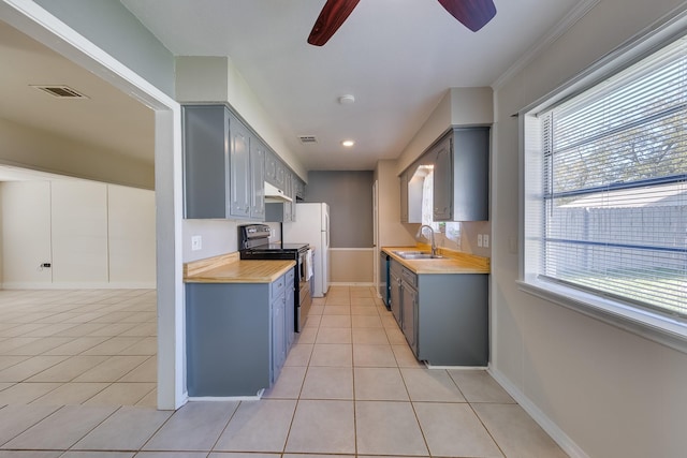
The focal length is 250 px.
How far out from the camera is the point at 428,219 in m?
3.78

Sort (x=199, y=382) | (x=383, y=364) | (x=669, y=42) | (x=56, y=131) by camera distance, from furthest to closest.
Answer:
1. (x=56, y=131)
2. (x=383, y=364)
3. (x=199, y=382)
4. (x=669, y=42)

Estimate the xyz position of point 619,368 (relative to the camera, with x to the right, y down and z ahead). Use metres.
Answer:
(1.30, 0.66, 1.18)

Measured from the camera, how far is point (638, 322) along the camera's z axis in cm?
107

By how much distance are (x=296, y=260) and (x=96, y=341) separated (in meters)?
2.39

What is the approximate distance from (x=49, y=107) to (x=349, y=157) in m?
3.49

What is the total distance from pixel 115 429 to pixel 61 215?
552 centimetres

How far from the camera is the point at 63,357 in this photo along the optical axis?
2.44m

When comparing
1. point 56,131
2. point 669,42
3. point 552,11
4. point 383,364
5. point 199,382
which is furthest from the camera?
point 56,131

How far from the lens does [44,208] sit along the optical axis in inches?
194

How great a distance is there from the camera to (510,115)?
1.95 metres

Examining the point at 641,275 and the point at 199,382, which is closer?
the point at 641,275

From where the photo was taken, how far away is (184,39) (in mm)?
1621

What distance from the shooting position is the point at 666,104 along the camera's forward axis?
1.05 meters

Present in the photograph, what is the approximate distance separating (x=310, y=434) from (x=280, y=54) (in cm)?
249

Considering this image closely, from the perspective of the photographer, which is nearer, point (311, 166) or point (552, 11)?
point (552, 11)

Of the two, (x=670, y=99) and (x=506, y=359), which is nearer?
(x=670, y=99)

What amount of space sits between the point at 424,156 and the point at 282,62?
6.22ft

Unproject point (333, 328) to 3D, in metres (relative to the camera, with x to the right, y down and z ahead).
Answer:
(-0.13, 1.25, 3.12)

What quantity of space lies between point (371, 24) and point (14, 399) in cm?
363

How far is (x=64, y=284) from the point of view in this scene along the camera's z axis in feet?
16.3

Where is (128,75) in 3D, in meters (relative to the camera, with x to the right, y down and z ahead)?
(-1.20, -0.86, 1.39)

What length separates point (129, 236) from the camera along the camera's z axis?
5.05 meters
